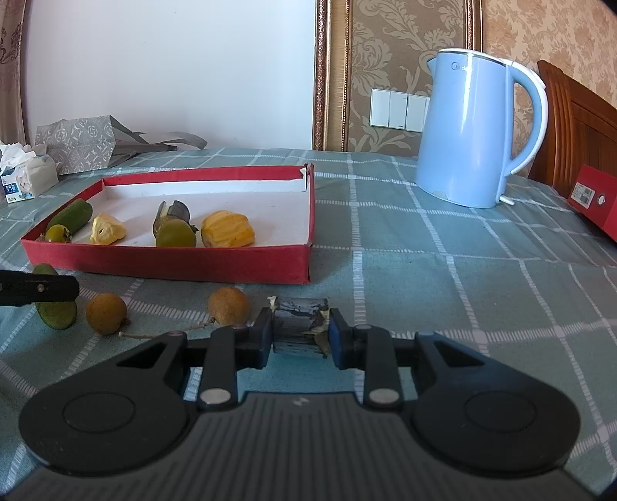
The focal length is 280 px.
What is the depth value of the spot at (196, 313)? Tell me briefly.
Somewhere near 19 cm.
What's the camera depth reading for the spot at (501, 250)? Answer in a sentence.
It's 27 cm away.
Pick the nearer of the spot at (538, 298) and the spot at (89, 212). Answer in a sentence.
That's the spot at (538, 298).
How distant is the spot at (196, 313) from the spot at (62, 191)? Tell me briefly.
About 49 cm.
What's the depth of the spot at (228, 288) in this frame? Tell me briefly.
18 cm or so.
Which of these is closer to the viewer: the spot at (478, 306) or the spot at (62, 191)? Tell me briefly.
Closer: the spot at (478, 306)
